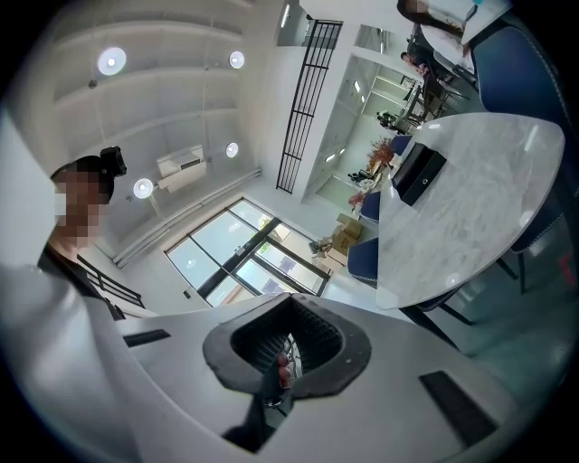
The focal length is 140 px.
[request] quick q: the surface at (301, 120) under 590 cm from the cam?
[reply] Yep
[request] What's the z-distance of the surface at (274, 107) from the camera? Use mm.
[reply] The z-distance from the camera to the surface at (274, 107) is 3513 mm.
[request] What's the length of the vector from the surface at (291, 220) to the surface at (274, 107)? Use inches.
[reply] The distance separating the surface at (291, 220) and the surface at (274, 107) is roughly 149.8 in.
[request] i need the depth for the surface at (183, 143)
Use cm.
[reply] The surface at (183, 143) lies at roughly 298.9 cm from the camera.
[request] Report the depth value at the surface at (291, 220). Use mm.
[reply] The surface at (291, 220) has a depth from the camera of 4652 mm.
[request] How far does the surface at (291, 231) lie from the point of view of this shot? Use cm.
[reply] The z-distance from the camera to the surface at (291, 231) is 460.8 cm.
